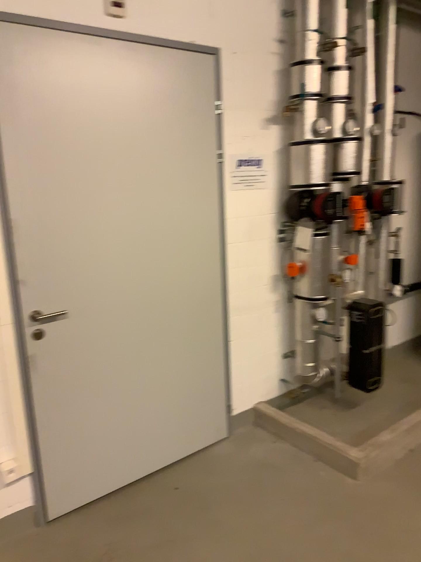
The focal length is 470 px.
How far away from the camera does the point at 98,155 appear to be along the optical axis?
2.15 meters

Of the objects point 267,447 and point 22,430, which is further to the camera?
point 267,447

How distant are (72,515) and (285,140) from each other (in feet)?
7.84

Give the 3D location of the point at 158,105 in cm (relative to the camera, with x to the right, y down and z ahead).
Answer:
(-26, -84, 231)

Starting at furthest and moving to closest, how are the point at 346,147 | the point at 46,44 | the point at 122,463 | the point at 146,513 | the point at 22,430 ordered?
1. the point at 346,147
2. the point at 122,463
3. the point at 146,513
4. the point at 22,430
5. the point at 46,44

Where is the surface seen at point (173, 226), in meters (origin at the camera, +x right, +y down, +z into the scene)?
(-0.19, -0.26, 2.46)

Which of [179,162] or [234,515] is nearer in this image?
[234,515]

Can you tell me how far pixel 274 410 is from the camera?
116 inches

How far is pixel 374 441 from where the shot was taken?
2572 millimetres

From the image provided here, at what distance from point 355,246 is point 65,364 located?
7.14 feet

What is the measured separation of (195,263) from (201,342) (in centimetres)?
47

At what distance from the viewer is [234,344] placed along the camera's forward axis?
2.87 meters

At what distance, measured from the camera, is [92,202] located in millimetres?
2160

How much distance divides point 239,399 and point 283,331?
1.77ft

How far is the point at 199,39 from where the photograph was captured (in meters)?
2.42

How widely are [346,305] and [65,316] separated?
1.82m

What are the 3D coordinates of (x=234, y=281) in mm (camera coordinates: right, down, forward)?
(150, 37, 2795)

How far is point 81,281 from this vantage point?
2176mm

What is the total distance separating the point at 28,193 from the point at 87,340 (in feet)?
2.40

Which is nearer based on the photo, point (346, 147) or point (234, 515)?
point (234, 515)

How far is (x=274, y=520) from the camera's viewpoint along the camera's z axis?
2186 mm

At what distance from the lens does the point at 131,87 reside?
2.21 meters

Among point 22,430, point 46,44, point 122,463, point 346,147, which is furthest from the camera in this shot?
point 346,147
